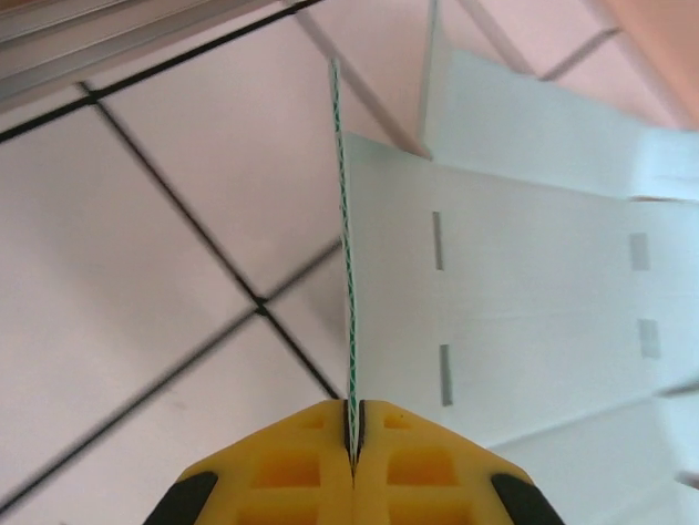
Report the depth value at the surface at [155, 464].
About 13.9 centimetres
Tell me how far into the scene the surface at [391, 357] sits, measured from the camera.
About 16.7 centimetres
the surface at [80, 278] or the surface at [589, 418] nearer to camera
The surface at [80, 278]
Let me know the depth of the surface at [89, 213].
About 15.0 centimetres
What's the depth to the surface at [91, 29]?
About 16.7 centimetres
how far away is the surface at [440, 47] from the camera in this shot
About 22.4 centimetres
